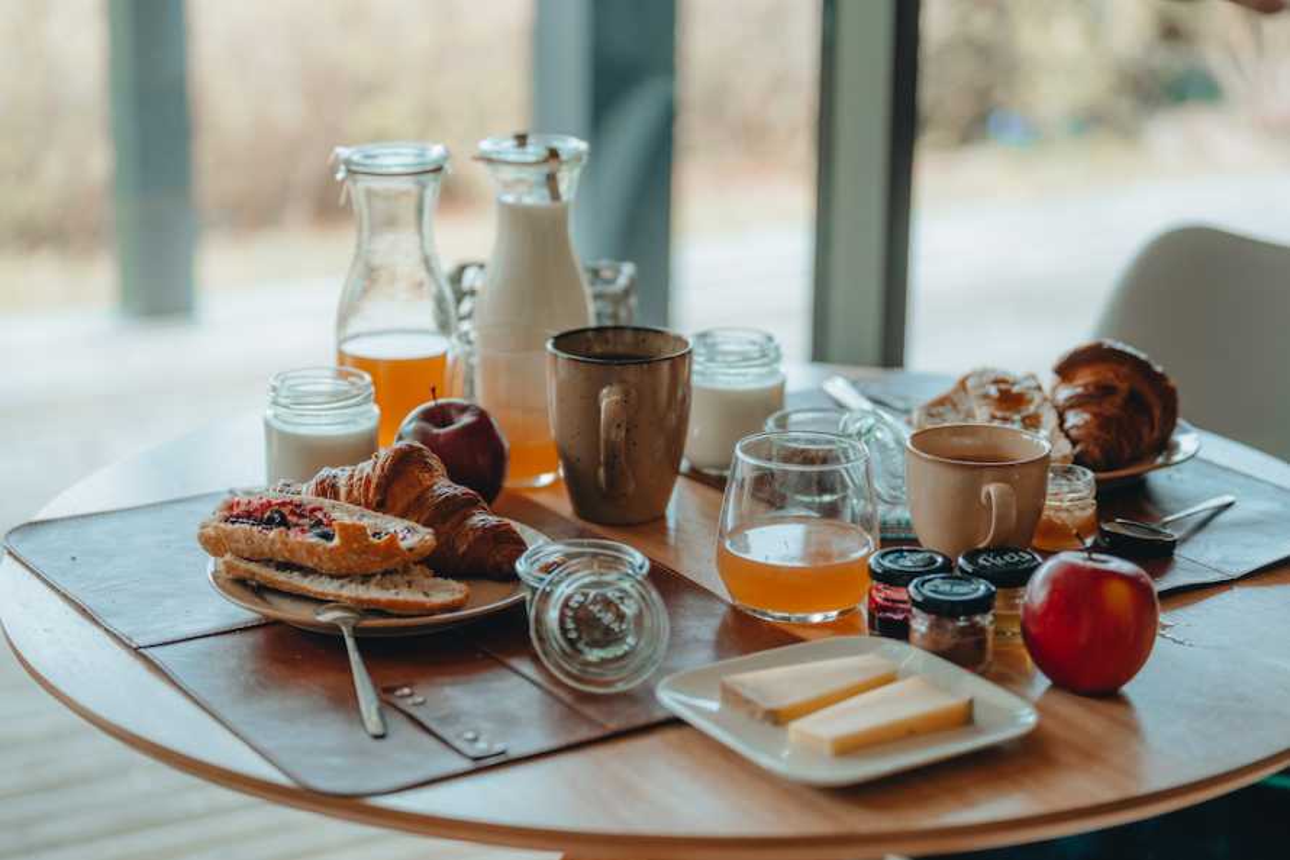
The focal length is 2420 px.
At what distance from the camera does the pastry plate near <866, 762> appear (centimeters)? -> ~123 centimetres
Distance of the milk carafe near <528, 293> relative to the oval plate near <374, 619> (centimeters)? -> ~39 centimetres
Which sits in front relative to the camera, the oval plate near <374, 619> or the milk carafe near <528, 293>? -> the oval plate
